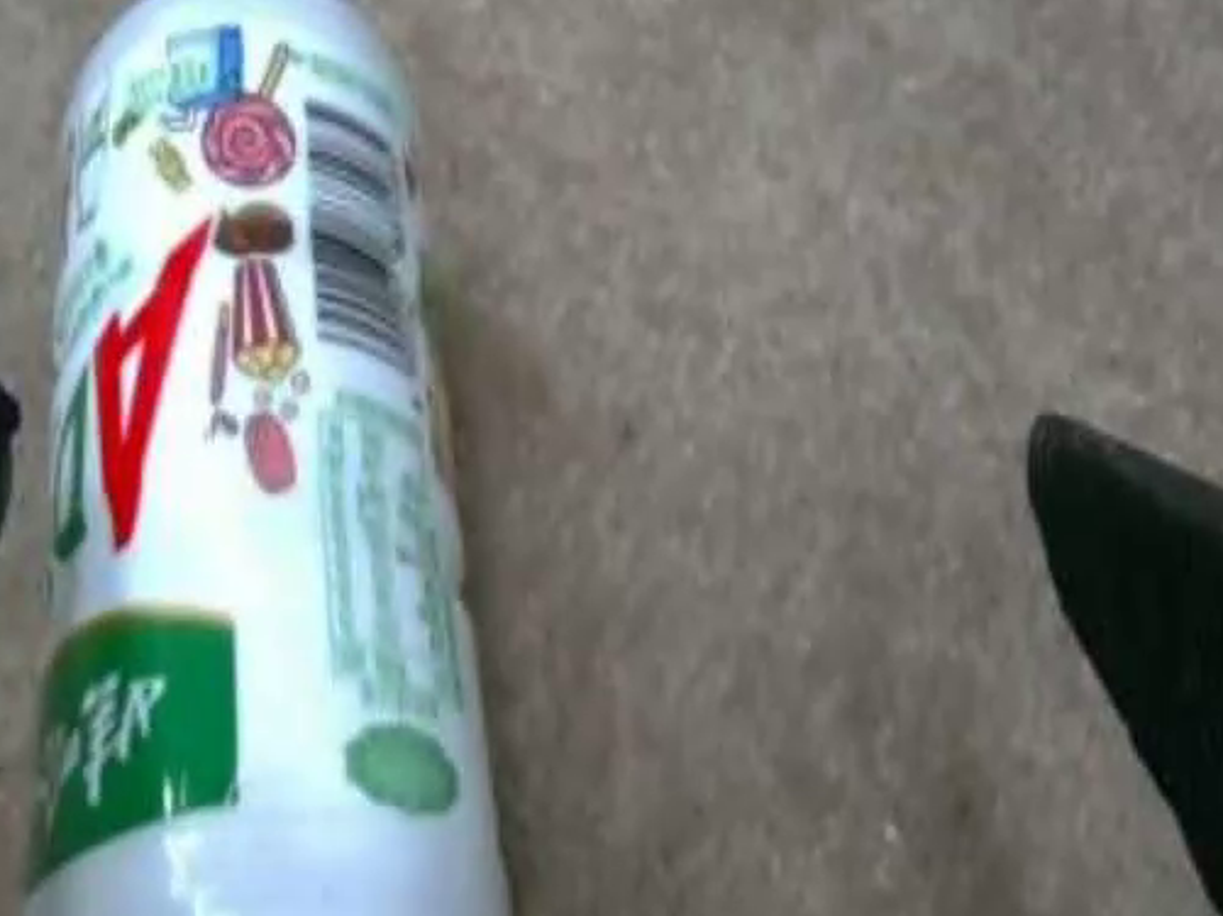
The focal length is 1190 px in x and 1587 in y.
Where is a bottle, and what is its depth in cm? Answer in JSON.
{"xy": [267, 892], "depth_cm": 10.3}
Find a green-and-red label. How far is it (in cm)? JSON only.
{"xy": [137, 751], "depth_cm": 10.8}
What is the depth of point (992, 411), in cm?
19.9
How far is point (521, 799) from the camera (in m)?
0.162
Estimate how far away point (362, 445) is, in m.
0.124
